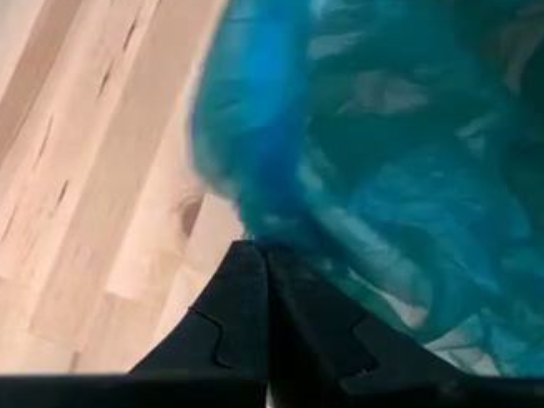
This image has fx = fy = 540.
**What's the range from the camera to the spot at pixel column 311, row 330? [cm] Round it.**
7 cm

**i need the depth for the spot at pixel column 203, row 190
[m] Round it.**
0.39 m

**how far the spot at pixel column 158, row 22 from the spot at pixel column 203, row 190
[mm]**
138 mm

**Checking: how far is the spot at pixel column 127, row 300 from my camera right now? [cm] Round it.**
38 cm

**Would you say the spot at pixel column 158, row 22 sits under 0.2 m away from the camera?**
no

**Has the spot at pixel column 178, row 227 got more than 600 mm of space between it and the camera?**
no

